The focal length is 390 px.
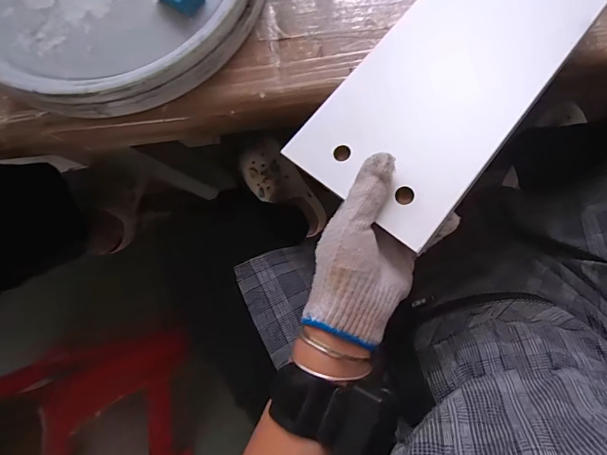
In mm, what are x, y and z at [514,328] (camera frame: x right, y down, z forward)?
(193, 91, 339)

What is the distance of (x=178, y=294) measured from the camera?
4.084 feet

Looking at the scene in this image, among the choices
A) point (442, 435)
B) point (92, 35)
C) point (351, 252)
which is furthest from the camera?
point (92, 35)

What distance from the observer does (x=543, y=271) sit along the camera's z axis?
41.7cm

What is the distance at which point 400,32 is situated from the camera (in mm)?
333

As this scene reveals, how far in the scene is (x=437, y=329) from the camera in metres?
0.38

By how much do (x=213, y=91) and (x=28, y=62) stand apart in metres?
0.15

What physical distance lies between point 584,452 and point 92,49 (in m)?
0.45

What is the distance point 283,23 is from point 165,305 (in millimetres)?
999

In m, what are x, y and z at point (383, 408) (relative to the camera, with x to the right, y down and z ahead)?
(0.050, 0.107, 0.239)

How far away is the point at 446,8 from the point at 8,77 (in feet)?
1.26

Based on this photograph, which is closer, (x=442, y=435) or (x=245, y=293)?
(x=442, y=435)

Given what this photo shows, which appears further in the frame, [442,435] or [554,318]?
[554,318]

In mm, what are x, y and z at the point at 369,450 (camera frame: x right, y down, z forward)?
(41, 129, 240)

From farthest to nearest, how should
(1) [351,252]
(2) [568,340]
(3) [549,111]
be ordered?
1. (3) [549,111]
2. (2) [568,340]
3. (1) [351,252]

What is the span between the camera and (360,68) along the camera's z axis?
0.33 m

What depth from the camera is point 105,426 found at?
115.4 centimetres

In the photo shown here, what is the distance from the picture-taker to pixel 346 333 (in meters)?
0.28

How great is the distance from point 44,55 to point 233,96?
0.16 metres

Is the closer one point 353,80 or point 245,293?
point 353,80

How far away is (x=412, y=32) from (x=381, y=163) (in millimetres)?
154

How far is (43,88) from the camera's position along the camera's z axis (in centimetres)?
35.5

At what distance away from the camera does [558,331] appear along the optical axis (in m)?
0.34
